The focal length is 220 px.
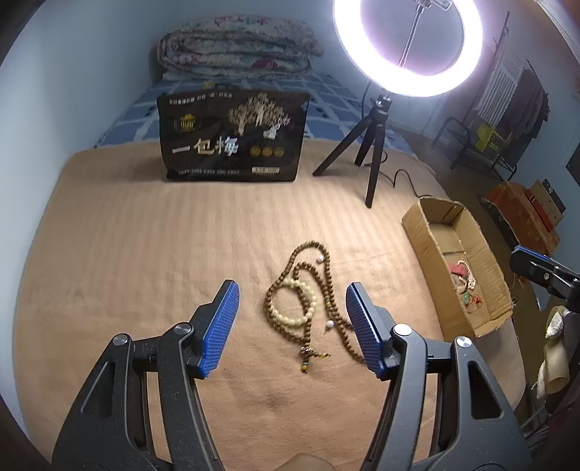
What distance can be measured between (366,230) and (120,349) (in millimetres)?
362

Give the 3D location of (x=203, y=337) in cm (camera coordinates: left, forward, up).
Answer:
(3.2, 7.2, -4.0)

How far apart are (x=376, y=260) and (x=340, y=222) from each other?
0.09 m

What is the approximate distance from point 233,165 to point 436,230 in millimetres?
409

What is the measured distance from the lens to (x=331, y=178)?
42.9 centimetres

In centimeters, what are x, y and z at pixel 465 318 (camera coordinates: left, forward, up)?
(-23.6, 21.2, -12.1)

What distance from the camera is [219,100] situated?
279mm

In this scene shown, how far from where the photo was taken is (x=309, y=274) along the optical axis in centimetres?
28.9

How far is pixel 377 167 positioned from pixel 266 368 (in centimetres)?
35.8

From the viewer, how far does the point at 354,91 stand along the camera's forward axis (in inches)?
56.97

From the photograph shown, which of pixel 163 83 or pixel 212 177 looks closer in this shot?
pixel 212 177

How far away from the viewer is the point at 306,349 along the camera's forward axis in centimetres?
22.1

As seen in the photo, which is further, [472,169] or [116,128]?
[472,169]

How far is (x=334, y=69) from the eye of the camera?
1294 mm

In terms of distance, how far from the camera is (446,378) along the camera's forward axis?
51mm

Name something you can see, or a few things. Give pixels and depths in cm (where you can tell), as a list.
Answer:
- black tripod (366, 145): 42.1 cm
- ring light (408, 47)
- cream bracelet (294, 304)
- folded quilt (239, 47): 70.4 cm
- black bag (232, 138): 32.9 cm
- long brown bead strand (325, 287)

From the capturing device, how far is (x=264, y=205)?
1.148 feet
